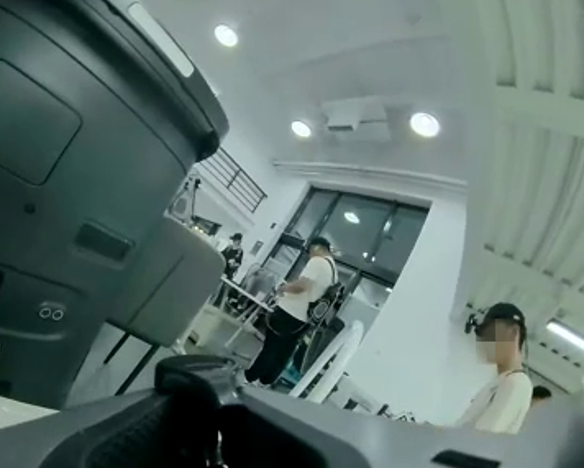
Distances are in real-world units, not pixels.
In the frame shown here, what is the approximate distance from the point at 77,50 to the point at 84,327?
19.46 inches

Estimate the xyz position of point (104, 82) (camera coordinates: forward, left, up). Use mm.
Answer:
(261, 242, 232)

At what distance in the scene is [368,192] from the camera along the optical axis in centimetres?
586.2

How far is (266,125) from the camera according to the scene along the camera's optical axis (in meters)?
6.224

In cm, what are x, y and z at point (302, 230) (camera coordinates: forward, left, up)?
(631.7, -26.4, 8.3)

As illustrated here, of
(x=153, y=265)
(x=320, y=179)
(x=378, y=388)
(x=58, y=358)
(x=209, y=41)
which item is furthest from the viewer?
(x=320, y=179)

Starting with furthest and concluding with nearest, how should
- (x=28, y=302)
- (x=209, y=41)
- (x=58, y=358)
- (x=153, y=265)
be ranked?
1. (x=209, y=41)
2. (x=153, y=265)
3. (x=58, y=358)
4. (x=28, y=302)

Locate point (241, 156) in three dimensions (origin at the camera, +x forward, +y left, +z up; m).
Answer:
(6.131, 1.166, 1.958)

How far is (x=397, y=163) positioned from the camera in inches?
205.12

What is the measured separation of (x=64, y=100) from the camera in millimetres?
221

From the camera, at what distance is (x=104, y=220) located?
0.325 m

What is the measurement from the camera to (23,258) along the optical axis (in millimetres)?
215

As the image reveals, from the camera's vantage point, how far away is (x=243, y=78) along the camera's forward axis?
516.8 centimetres

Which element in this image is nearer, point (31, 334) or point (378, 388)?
point (31, 334)

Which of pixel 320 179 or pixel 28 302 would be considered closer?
pixel 28 302

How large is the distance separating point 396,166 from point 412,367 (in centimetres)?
366.4

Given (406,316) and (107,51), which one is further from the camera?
(406,316)

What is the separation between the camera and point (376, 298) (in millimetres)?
4942

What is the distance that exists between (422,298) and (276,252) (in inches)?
135.25

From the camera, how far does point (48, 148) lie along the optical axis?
21.8 cm

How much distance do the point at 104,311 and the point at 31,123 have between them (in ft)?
1.260

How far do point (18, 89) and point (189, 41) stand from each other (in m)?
5.905

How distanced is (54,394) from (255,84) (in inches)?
244.50
